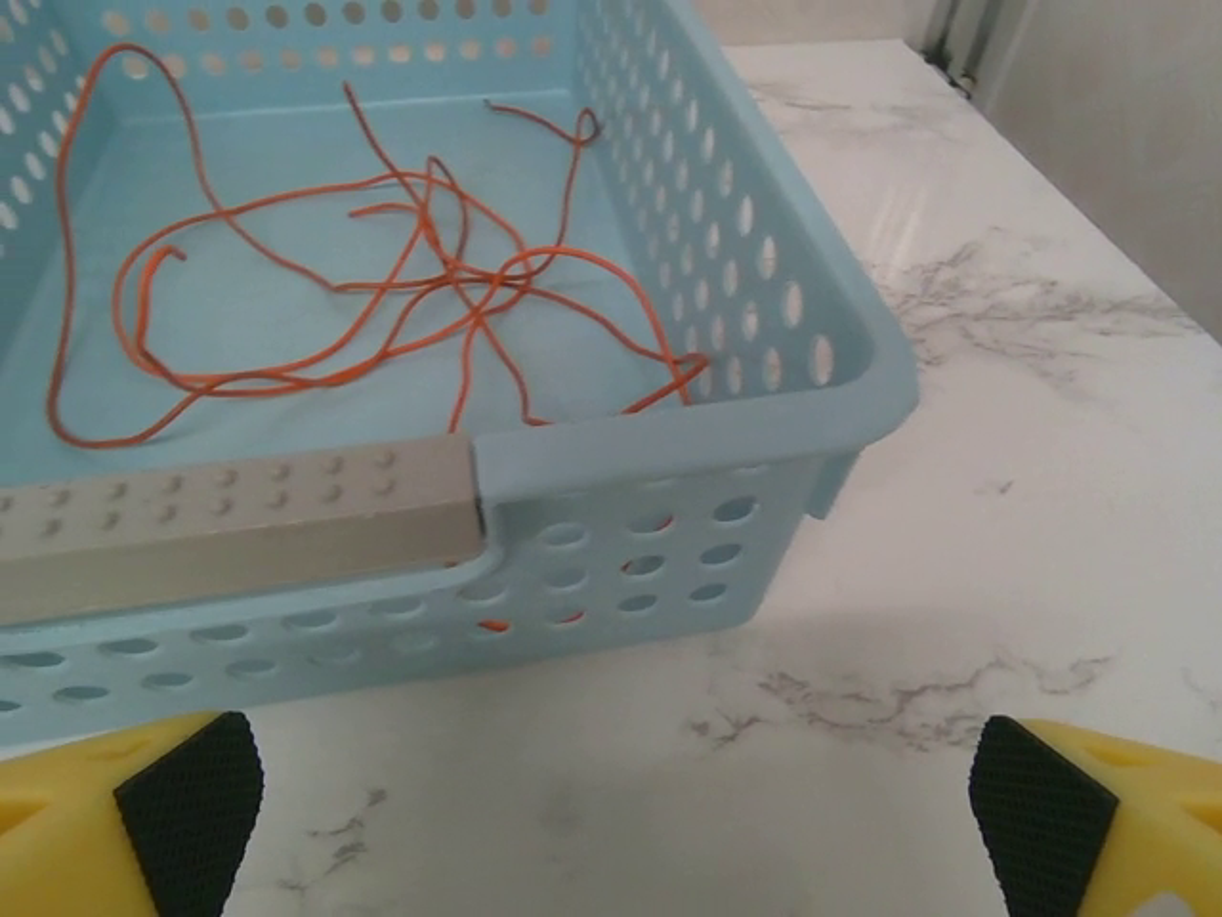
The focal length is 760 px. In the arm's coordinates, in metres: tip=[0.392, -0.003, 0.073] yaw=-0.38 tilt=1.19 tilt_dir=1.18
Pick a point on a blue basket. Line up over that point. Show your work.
Blue basket: at (642, 526)
Going straight down, the gripper lands at: (608, 878)
Error right in the image ≈ 0.004 m
Error up in the image ≈ 0.037 m
Image right, in the arm's axes = (cos(yaw), sin(yaw)) = (cos(-0.38), sin(-0.38)) = (0.929, -0.371)
Image up, in the arm's axes = (-sin(yaw), cos(yaw)) = (0.371, 0.929)
Move = error right × image right + error up × image up = 0.004 × (0.929, -0.371) + 0.037 × (0.371, 0.929) = (0.017, 0.033) m
New position = tip + move = (0.392, -0.003) + (0.017, 0.033) = (0.409, 0.030) m
Distance to move = √(0.017² + 0.033²) = 0.037 m
Already lined up (within 0.02 m)? 0.037 ≥ 0.02, so no
